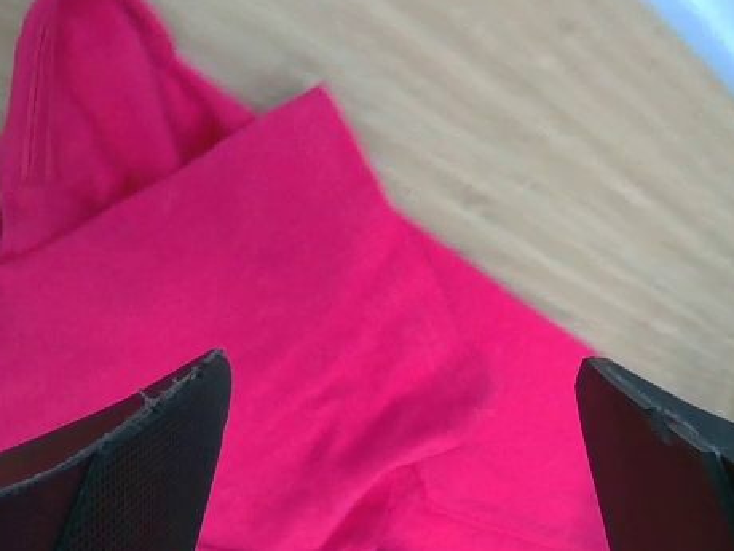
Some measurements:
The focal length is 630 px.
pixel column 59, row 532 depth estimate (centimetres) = 8.0
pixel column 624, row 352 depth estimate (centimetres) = 37.1
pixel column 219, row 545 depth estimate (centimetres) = 25.1
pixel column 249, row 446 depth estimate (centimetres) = 25.5
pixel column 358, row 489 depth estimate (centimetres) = 27.9
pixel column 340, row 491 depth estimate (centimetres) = 27.5
